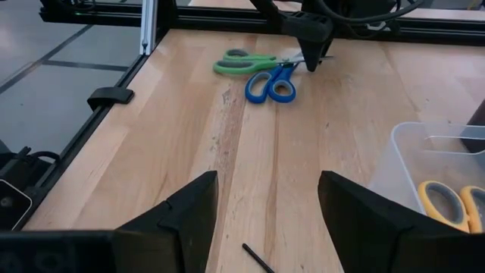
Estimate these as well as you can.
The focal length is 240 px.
- For the tool to point directly at the yellow-handled scissors @ <467, 203>, does it move up or down in the camera picture? Answer in a sentence.
- To point straight at the yellow-handled scissors @ <467, 203>, the robot's hand shifts in its camera picture down.
- How far left or right of the fingertips is the yellow-handled scissors @ <467, 203>? Use mm. Answer in a sentence.
- In the left-right direction, the yellow-handled scissors @ <467, 203> is displaced from the claw by 198 mm to the right.
- How much further along its pointing direction must the tool tip go to reach the level of the yellow-handled scissors @ <467, 203>? Use mm. Answer in a sentence.
- The along-axis distance from the fingertips to the yellow-handled scissors @ <467, 203> works out to 95 mm.
